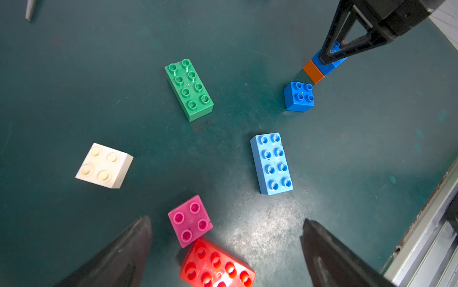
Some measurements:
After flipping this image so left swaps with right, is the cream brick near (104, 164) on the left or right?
right
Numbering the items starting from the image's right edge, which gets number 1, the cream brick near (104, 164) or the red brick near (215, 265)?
the red brick
